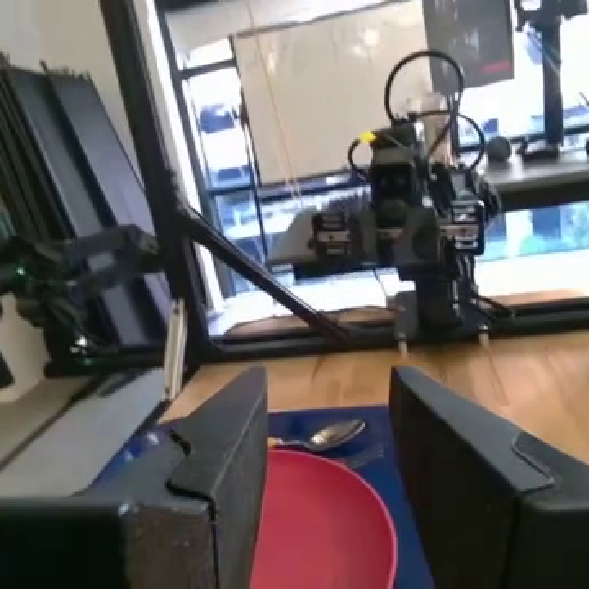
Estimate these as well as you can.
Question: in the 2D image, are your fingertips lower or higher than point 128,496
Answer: Higher

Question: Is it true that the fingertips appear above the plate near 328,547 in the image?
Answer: Yes

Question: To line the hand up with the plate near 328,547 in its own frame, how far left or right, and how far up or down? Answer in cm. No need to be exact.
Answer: Right: 2 cm; down: 27 cm

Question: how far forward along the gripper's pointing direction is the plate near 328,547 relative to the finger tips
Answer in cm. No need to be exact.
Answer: Approximately 22 cm

